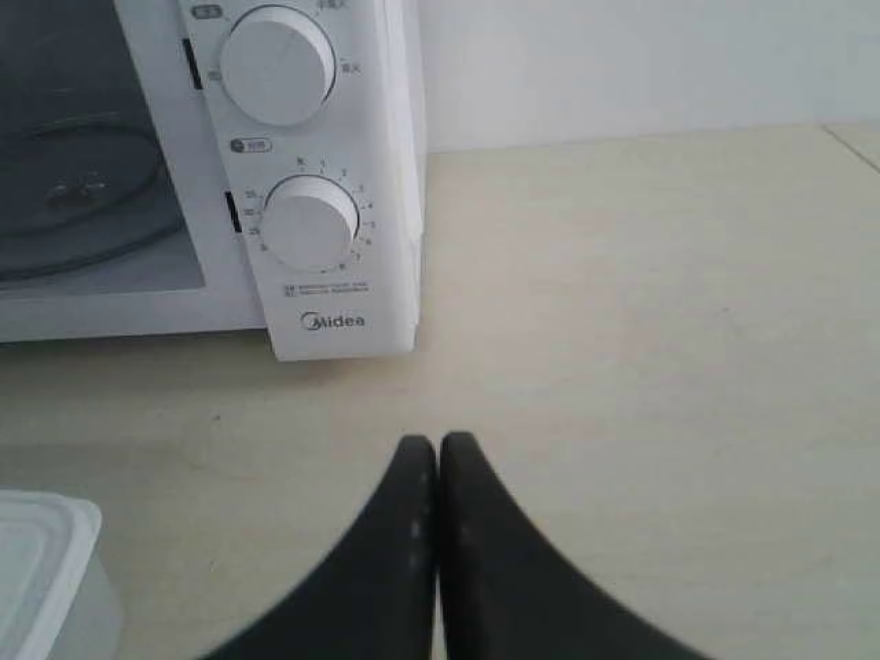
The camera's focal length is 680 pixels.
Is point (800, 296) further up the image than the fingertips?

Yes.

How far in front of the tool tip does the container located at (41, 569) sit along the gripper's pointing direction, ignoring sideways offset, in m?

The container located at (41, 569): 0.096 m.

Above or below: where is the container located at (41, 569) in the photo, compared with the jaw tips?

In the photo, the container located at (41, 569) is below the jaw tips.

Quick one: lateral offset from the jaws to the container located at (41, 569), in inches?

Should be 5.5 in to the left.

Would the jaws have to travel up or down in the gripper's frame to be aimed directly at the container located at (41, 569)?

It's down.

